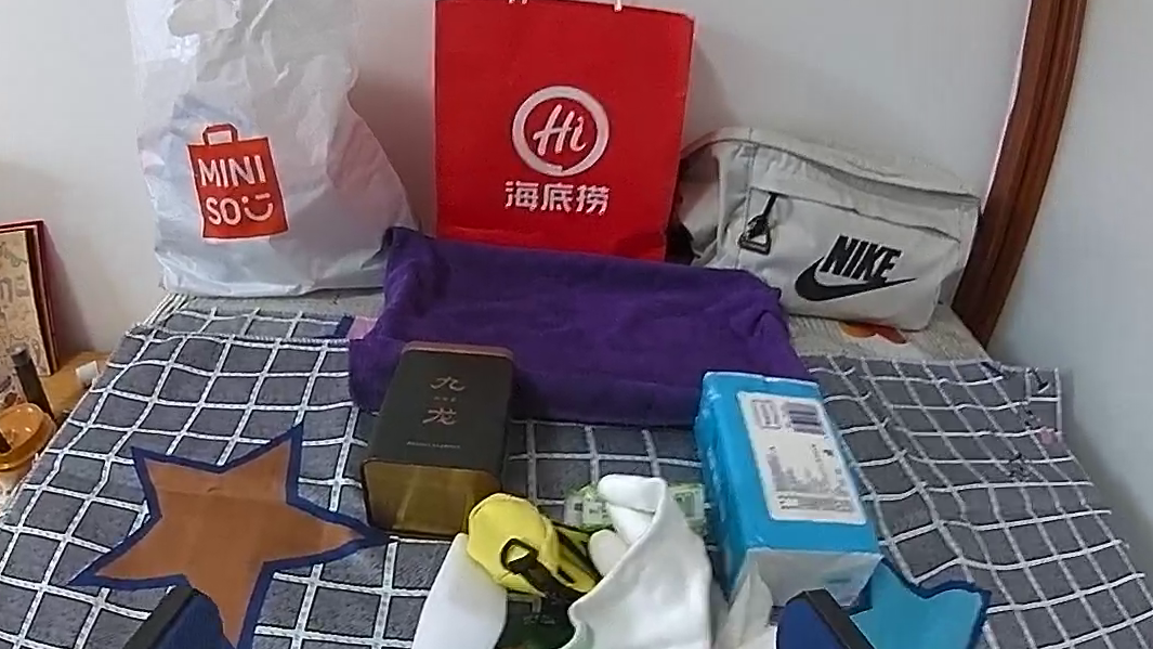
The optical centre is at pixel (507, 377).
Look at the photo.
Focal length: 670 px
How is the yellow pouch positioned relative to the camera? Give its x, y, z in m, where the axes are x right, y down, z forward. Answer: (0.006, 0.062, 0.312)
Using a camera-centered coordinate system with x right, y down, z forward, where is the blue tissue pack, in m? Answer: (0.168, 0.043, 0.375)
